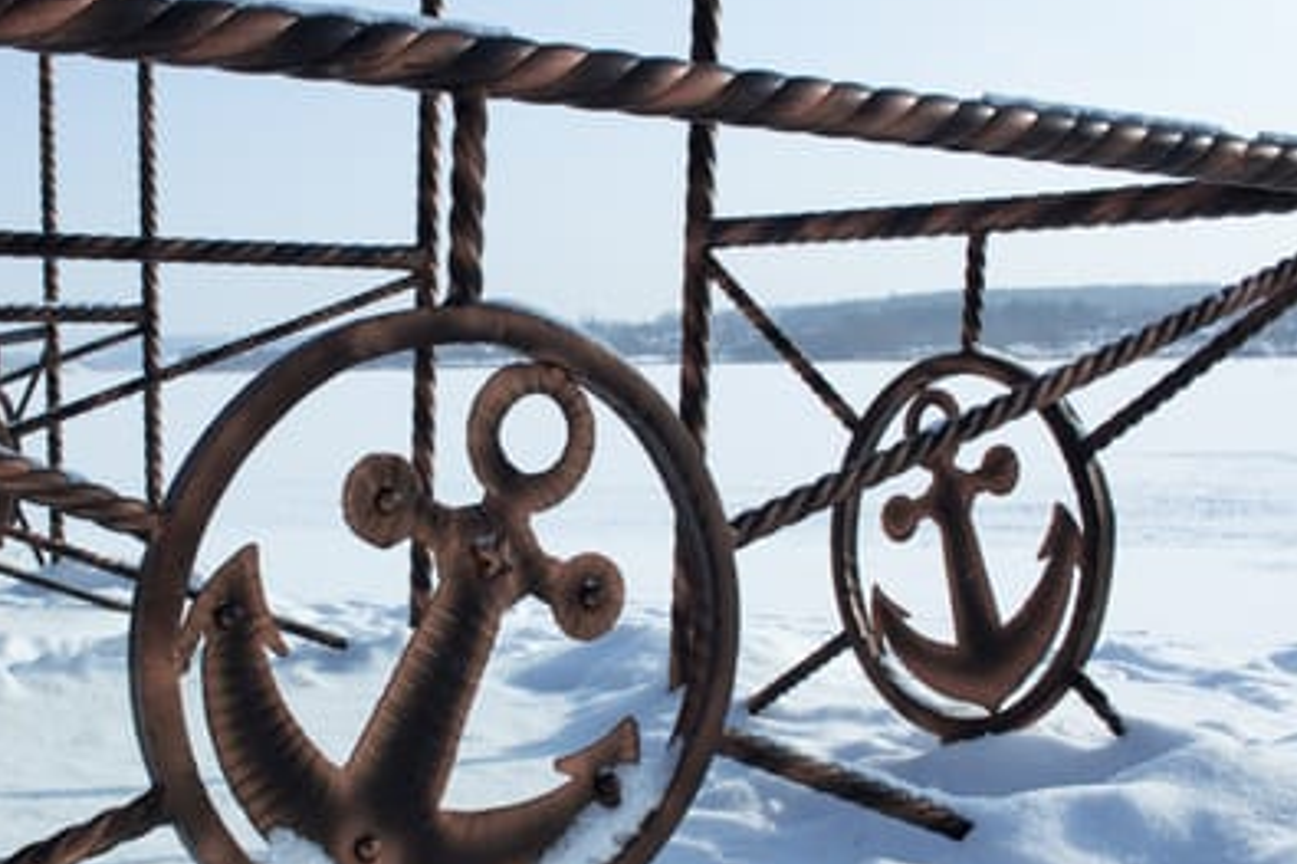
Please tell me the depth of the large anchor sculpture @ <435, 668> as seen from the camera. I need it in feet. Digits only. Answer: 4.2
Which one is farther, camera-wise: the diagonal metal brace @ <845, 783> or the vertical metal post @ <54, 274>? Answer: vertical metal post
How far does the camera sit from the spot at <471, 540>, in feet? Digits only. Answer: 4.2
Please determine how far apart the spot at <471, 540> and the vertical metal post @ <54, 274> are. I need it in feet. Digits only. Answer: 11.2
Camera distance of the spot at <444, 694>, in feet? Digits only. Answer: 4.2
how far away is the spot at <786, 106> from the camera in this shot
I need it in feet. Digits only. Answer: 4.3
